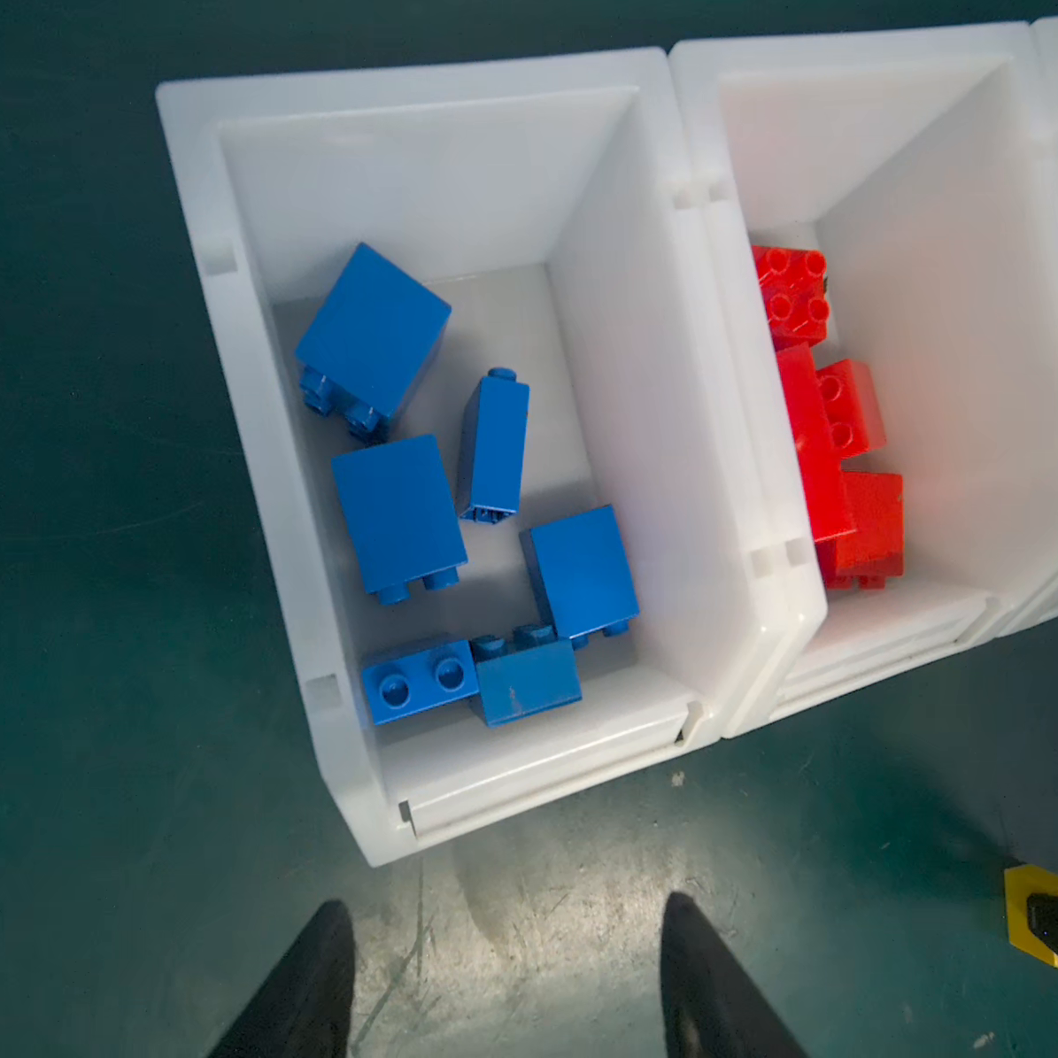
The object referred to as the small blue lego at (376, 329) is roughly 1.9 inches long.
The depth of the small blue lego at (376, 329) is 7.0 inches.
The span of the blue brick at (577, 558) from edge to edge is 1.4 inches.
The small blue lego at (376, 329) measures 1.3 inches across.
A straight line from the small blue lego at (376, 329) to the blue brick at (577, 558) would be 3.7 inches long.
